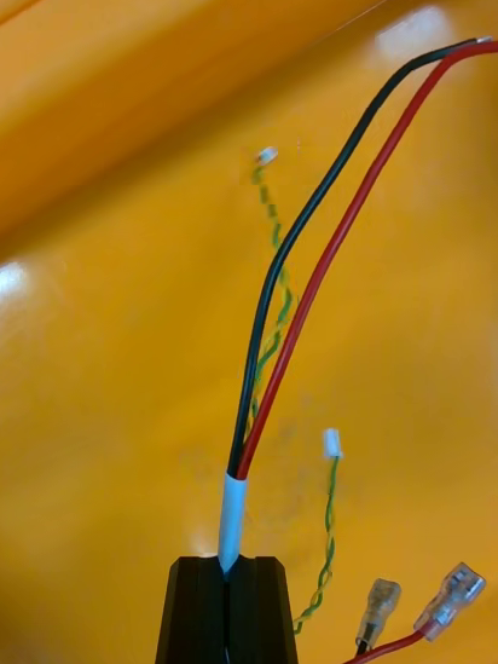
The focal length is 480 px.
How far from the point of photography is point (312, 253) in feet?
0.55

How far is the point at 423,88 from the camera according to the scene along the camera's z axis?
0.16m

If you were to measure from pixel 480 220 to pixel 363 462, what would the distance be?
0.324 feet

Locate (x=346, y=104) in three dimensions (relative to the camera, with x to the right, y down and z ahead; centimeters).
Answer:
(3.1, -7.3, 15.5)

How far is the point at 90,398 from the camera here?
17.2cm

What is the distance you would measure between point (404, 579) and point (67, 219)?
19.7cm

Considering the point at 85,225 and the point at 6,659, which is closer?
the point at 85,225

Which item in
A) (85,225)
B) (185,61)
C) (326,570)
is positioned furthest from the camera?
(326,570)

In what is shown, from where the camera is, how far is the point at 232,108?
15.2 cm

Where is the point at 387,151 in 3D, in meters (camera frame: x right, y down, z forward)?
(0.045, -0.059, 0.159)

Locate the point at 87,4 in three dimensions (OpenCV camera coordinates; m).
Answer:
(-0.030, -0.061, 0.087)

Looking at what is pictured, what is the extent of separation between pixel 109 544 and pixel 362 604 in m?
0.11

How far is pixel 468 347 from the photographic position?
0.592 ft

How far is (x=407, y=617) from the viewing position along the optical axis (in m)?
0.21

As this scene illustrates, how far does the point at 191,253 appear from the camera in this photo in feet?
0.53

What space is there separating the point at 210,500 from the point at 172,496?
0.050 feet

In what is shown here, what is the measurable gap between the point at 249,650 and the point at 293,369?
106mm

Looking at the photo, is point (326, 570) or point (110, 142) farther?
point (326, 570)

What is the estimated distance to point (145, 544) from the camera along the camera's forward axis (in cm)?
18.9

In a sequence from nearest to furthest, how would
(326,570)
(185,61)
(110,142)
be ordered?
(185,61), (110,142), (326,570)

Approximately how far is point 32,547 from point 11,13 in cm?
18.0

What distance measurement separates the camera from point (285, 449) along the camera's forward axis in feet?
0.60

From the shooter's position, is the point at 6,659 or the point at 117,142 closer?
the point at 117,142
